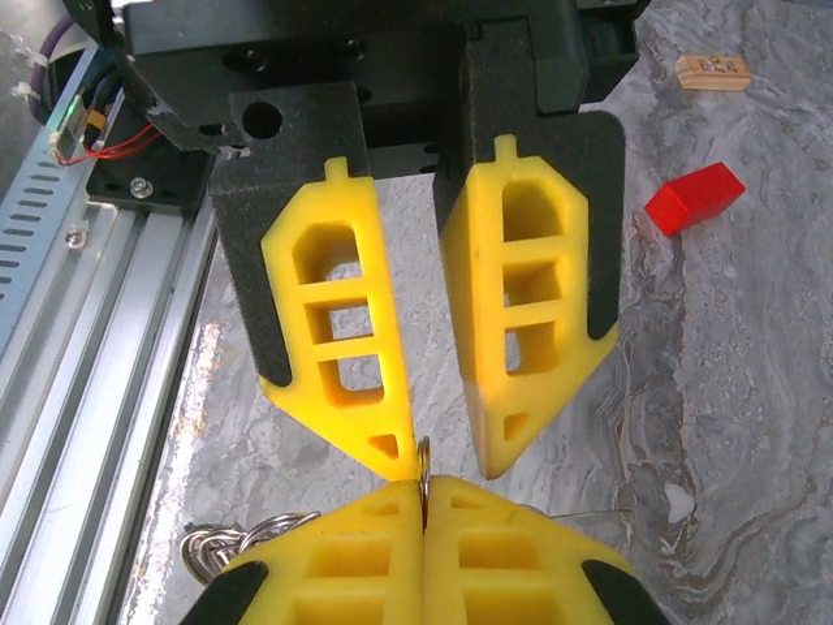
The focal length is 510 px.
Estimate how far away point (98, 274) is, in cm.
30.8
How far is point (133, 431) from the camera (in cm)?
27.2
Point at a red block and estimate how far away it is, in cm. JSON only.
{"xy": [698, 195], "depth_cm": 36.1}
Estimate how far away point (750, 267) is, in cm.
37.7
